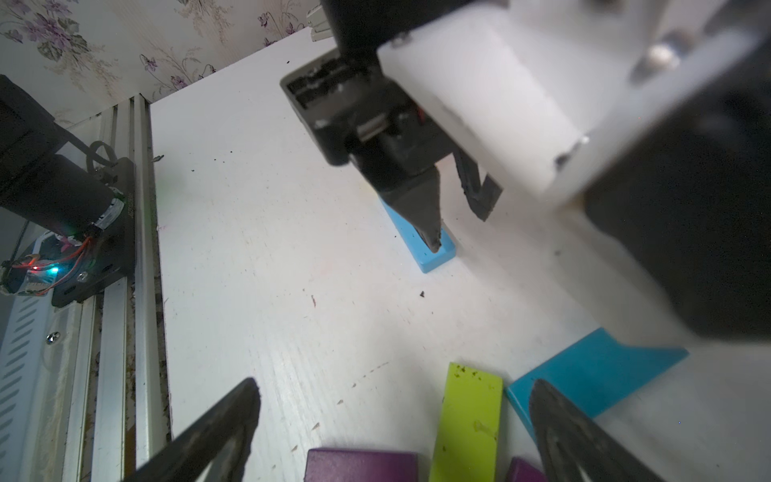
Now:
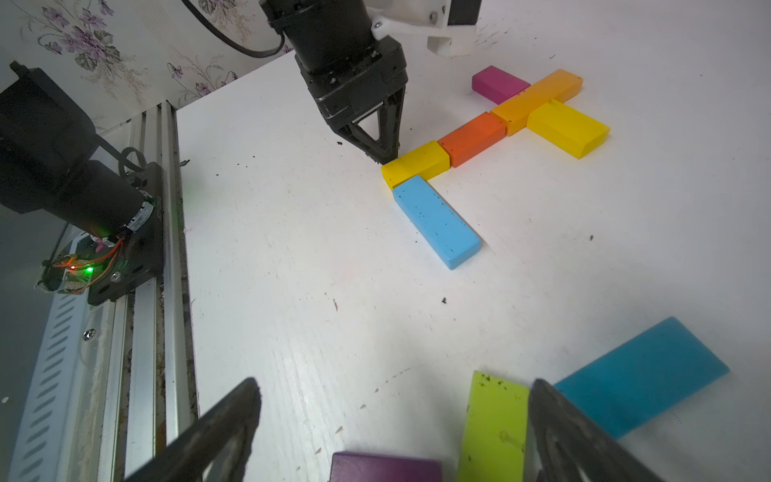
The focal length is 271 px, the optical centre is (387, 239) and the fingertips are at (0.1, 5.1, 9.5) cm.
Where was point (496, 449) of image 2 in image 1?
[470, 439]
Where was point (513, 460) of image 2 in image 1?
[486, 449]
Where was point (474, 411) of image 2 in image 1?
[449, 402]
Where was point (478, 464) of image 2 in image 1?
[453, 454]
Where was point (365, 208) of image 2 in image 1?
[345, 203]
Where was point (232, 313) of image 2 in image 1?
[207, 312]
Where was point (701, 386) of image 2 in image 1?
[664, 369]
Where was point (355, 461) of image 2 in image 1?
[330, 457]
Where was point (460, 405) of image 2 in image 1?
[436, 397]
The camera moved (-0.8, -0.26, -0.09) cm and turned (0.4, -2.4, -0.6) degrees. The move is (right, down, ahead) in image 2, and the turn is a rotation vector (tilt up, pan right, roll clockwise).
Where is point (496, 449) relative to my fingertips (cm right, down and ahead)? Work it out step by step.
Match in image 1: (470, 439)
Lens distortion: small
Corrected for the turn = (470, 439) rotated by (-0.4, 2.4, 0.6) degrees = (481, 446)
Shift in x = 481 − 496 = -15 px
Pixels from centre = 481 − 387 = 94 px
Depth = (focal length × move right − pixels from centre × move ahead) ÷ shift = (271 × (-0.8) − 94 × (-0.09)) ÷ (-15) = (-216.8 − (-8.46)) ÷ (-15) = -208.34 ÷ (-15) = 13.9 cm
Right of the camera ≈ 5.6 cm
Down from the camera ≈ 10.1 cm
From the fingertips = (right, down, depth) − fingertips = (5.6, 10.1, 13.9) − (0.1, 5.1, 9.5) = (5.5, 5.0, 4.4) cm
Would the fingertips close on that exact spot? no
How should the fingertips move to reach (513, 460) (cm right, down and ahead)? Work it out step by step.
Match in image 1: (486, 449)
Lens distortion: small
Corrected for the turn = (486, 449) rotated by (-0.4, 2.4, 0.6) degrees = (497, 457)
Shift in x = 497 − 513 = -16 px
Pixels from centre = 497 − 387 = 110 px
Depth = (focal length × move right − pixels from centre × move ahead) ÷ shift = (271 × (-0.8) − 110 × (-0.09)) ÷ (-16) = (-216.8 − (-9.9)) ÷ (-16) = -206.9 ÷ (-16) = 12.9 cm
Right of the camera ≈ 6.0 cm
Down from the camera ≈ 9.9 cm
From the fingertips = (right, down, depth) − fingertips = (6.0, 9.9, 12.9) − (0.1, 5.1, 9.5) = (5.9, 4.8, 3.4) cm
Would the fingertips close on that exact spot? no
